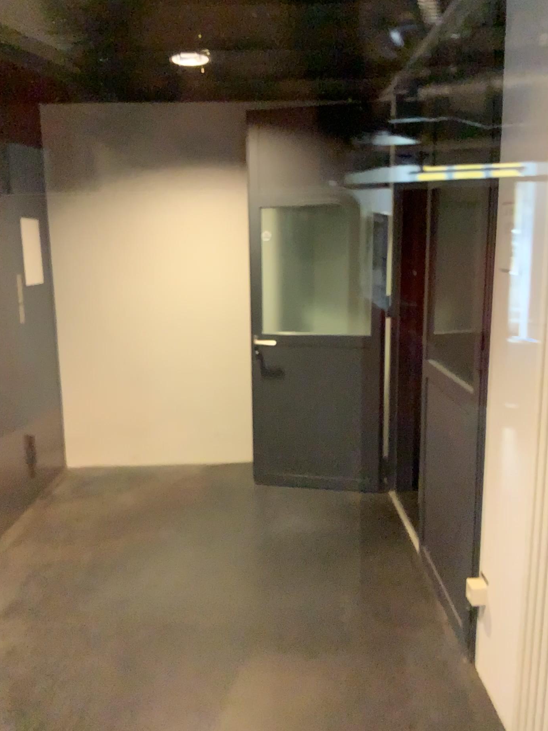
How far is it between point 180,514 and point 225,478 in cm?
66

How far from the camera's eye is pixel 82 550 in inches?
138

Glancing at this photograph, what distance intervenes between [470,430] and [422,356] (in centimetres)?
88

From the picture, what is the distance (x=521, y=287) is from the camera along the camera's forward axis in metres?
1.96

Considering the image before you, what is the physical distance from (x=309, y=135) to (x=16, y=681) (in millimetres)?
3349

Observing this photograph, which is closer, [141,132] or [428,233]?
[428,233]

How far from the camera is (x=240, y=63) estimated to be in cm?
339

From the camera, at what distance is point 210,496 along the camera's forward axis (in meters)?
4.18

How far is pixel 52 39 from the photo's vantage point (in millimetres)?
2976

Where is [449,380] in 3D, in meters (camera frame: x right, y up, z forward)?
(0.75, -0.06, 2.75)

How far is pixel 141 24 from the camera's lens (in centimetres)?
284

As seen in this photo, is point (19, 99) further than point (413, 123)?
Yes

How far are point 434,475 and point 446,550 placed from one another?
0.38m

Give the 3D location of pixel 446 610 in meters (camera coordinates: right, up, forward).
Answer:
(0.73, -1.03, 2.73)

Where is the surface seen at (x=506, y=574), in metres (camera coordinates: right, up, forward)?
(0.72, -0.65, 2.00)

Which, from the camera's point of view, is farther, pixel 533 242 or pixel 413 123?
pixel 413 123

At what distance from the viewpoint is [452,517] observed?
2631mm

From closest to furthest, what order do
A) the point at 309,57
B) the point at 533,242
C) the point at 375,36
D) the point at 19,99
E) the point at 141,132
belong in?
the point at 533,242
the point at 375,36
the point at 309,57
the point at 19,99
the point at 141,132

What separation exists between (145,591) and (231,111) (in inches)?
123

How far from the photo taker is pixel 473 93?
7.50 ft

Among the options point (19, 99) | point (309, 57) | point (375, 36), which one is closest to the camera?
point (375, 36)

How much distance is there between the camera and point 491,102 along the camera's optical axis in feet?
7.15

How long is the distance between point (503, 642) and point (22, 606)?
2109 mm
